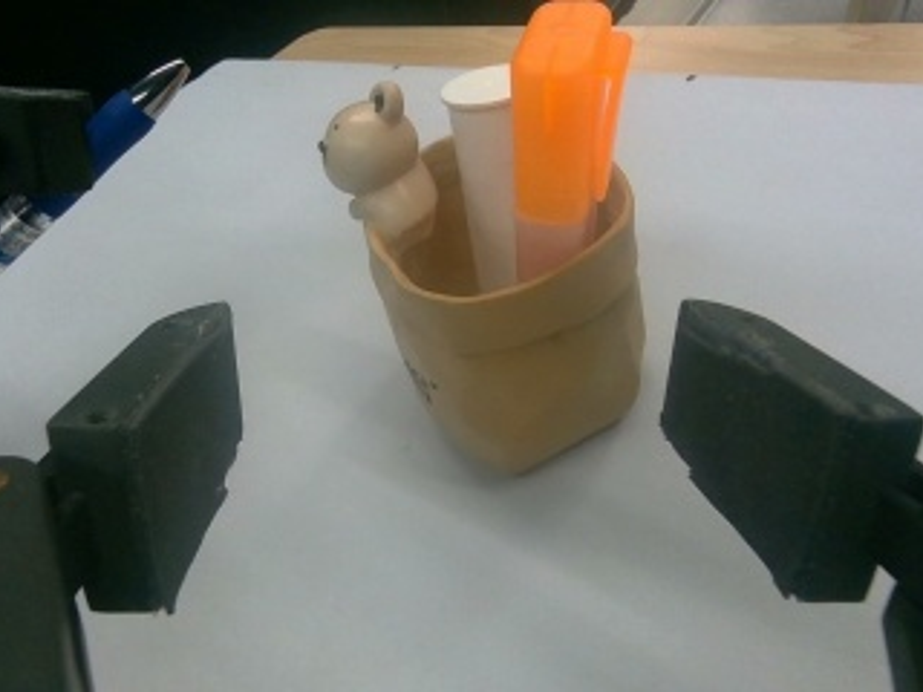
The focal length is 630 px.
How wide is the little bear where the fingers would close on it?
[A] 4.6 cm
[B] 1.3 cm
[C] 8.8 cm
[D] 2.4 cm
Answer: [D]
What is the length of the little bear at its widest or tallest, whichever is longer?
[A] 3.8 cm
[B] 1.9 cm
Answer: [A]
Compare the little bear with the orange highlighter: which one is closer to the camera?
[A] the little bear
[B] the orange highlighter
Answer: [B]
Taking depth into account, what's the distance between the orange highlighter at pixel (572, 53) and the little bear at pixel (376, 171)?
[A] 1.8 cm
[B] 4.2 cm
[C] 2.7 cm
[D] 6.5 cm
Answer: [D]
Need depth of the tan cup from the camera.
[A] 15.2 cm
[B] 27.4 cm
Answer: [A]
